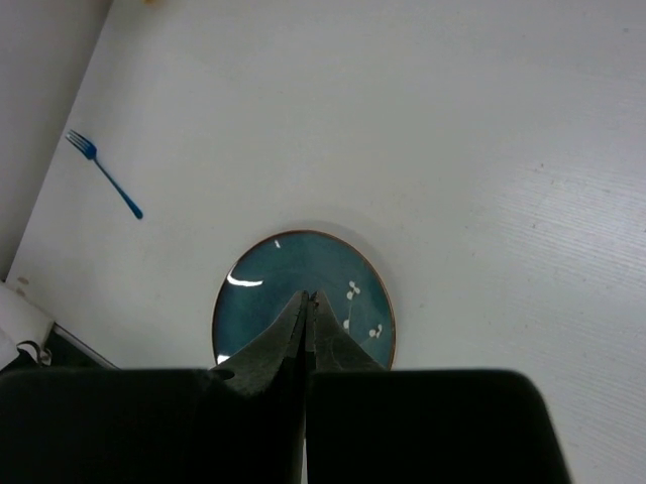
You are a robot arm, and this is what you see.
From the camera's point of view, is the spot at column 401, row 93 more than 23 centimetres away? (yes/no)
Yes

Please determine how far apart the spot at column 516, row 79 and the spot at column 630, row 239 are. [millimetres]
186 millimetres

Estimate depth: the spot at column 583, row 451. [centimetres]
33.2 centimetres

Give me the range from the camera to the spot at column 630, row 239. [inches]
13.4 inches

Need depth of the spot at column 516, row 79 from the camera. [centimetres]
39.6 centimetres

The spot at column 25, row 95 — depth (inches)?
24.8 inches

